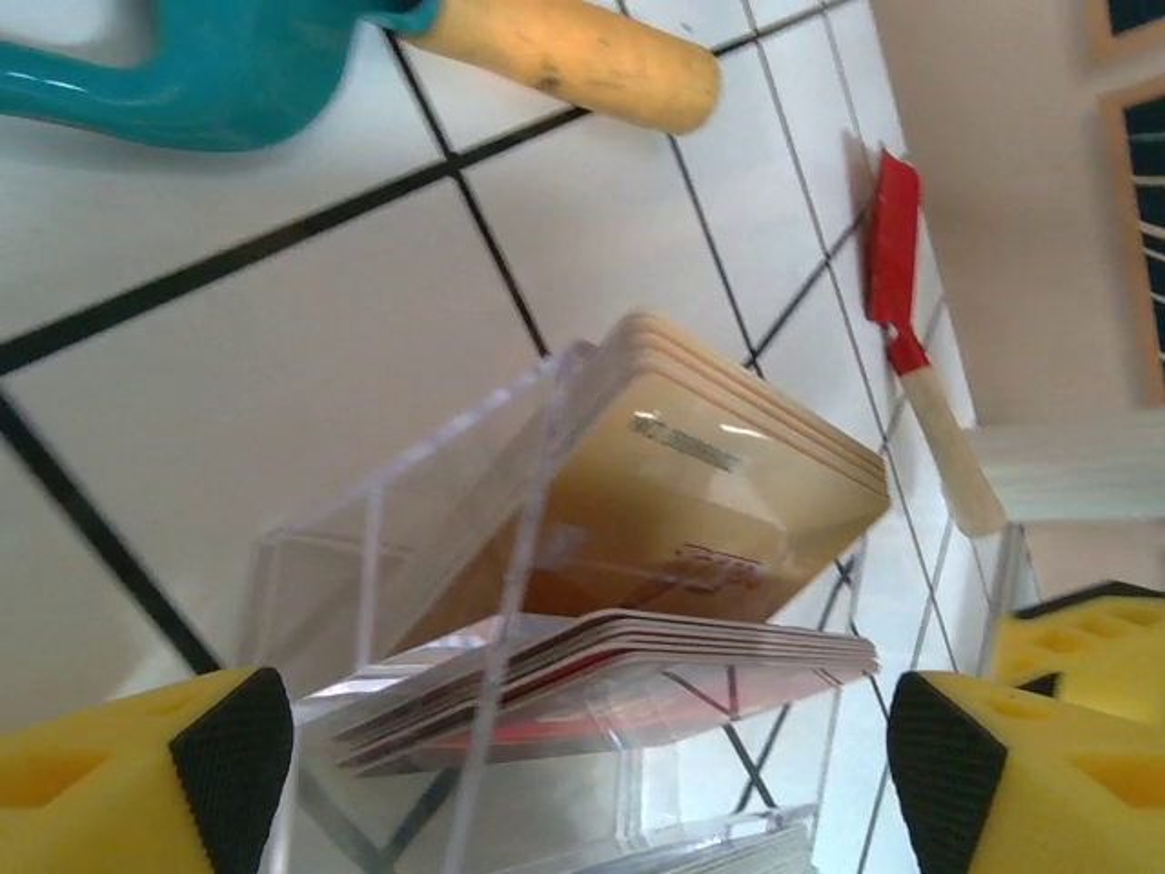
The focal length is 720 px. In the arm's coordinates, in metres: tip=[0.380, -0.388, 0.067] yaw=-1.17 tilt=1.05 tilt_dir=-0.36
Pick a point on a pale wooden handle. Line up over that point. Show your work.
Pale wooden handle: at (976, 510)
Going straight down, the gripper lands at: (536, 697)
Error right in the picture ≈ 0.321 m
Error up in the picture ≈ 0.056 m
Picture right, in the arm's axes = (cos(yaw), sin(yaw)) = (cos(-1.17), sin(-1.17)) = (0.390, -0.921)
Picture up, in the arm's axes = (-sin(yaw), cos(yaw)) = (0.921, 0.390)
Move = error right × picture right + error up × picture up = 0.321 × (0.390, -0.921) + 0.056 × (0.921, 0.390) = (0.177, -0.274) m
New position = tip + move = (0.380, -0.388) + (0.177, -0.274) = (0.557, -0.662) m
Length of the move = √(0.177² + (-0.274)²) = 0.326 m
Lined up already (within 0.02 m)? 0.326 ≥ 0.02, so no
